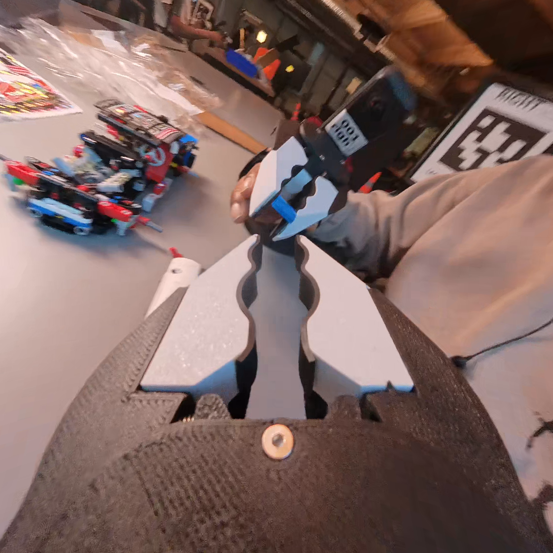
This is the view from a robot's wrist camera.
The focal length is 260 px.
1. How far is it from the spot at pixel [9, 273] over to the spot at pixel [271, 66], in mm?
Approximately 3837 mm
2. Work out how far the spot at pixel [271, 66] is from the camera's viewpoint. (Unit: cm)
Approximately 303.4 cm
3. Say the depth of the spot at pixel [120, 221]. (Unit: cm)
Approximately 22.3 cm
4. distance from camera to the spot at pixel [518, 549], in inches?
Approximately 1.6 in
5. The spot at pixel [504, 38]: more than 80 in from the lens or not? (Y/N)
Y
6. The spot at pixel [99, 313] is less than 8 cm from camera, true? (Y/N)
N
